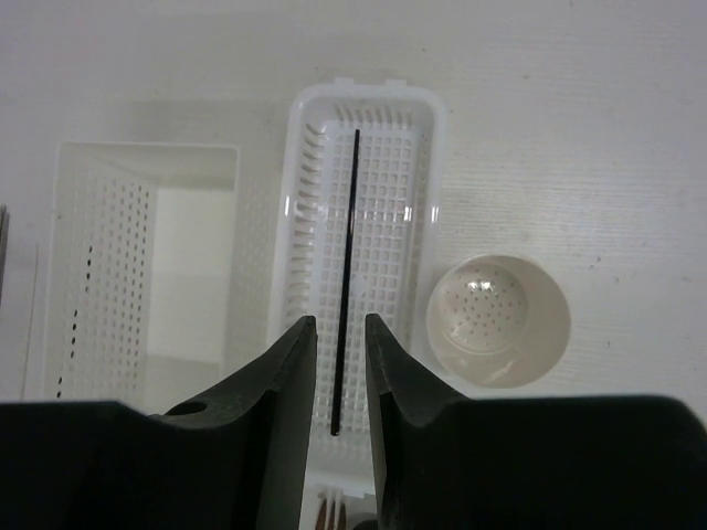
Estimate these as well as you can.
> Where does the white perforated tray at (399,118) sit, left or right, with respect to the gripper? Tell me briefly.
Right, no doubt.
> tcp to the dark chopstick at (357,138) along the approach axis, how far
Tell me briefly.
About 19.6 cm, forward only.
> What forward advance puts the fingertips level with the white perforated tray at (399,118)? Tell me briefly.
About 19.9 cm, forward only.
